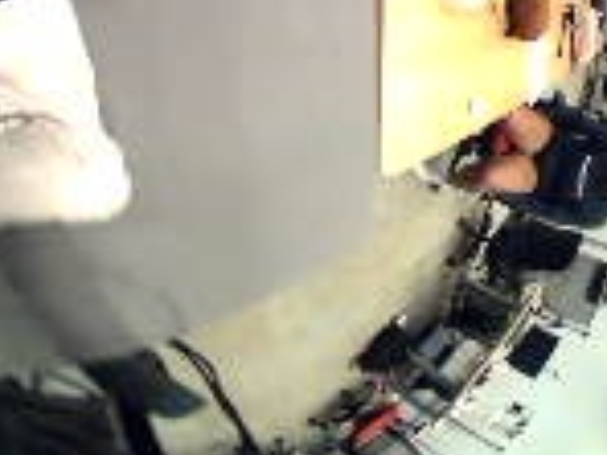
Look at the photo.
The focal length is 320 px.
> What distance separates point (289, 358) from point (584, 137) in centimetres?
249.6 cm
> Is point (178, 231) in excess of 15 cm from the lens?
yes
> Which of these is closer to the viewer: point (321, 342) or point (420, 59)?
point (420, 59)
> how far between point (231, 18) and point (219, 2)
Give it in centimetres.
1.4 cm
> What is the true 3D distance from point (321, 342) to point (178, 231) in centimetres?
271.2 cm
